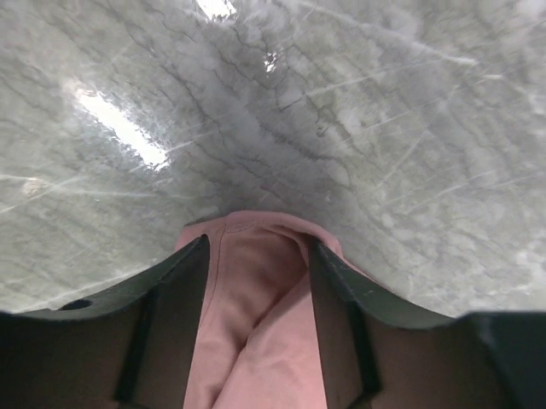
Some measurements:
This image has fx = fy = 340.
1. The spot at pixel <508, 139> vs the spot at pixel <179, 104>: how much deeper into the scene is the first?
2.4 centimetres
2. The spot at pixel <428, 232> vs the spot at pixel <373, 293>: how much deeper into the scene is the first?
9.3 centimetres
3. The spot at pixel <196, 233> vs the spot at pixel <26, 72>: how much deeper into the scene is the first?
3.6 centimetres
4. How far does the spot at pixel <220, 170> lie from the point of view of this shot?
15.2 centimetres
5. Distance between the spot at pixel <508, 139> and the spot at pixel <196, 233> please
16.0 centimetres
6. distance from the spot at pixel <26, 72> to the spot at pixel <373, 293>?
14.7 centimetres
